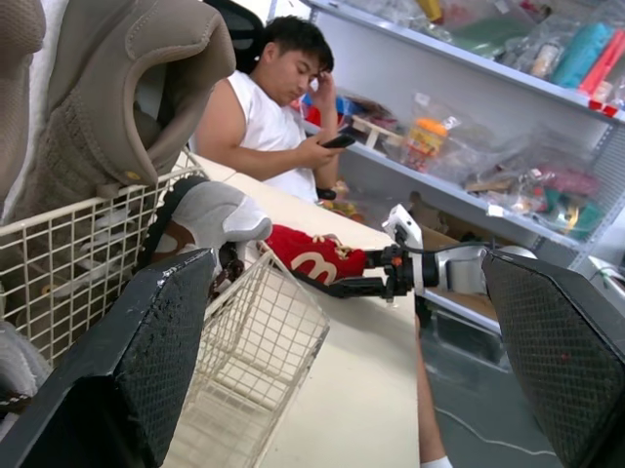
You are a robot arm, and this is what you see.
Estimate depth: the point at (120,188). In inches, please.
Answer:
9 in.
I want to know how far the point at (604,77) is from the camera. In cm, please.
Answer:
Looks like 125 cm.
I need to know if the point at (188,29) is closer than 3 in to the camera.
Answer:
No
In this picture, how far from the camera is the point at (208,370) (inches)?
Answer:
The point at (208,370) sits about 14 in away.
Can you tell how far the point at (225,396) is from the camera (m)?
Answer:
Approximately 0.34 m.
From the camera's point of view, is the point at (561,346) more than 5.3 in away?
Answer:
No
